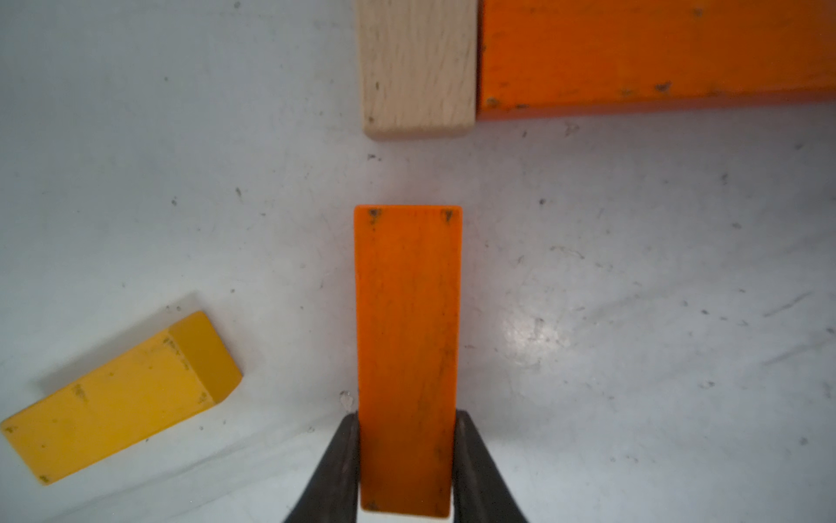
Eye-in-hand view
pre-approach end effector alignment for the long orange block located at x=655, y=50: 0.055 m to the right; 0.098 m up
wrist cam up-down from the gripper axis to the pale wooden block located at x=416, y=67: 0.095 m up
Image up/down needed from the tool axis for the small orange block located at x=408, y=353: Up
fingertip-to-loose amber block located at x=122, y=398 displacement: 0.096 m to the left; 0.005 m up; 0.005 m forward
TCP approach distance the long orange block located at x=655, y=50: 0.016 m
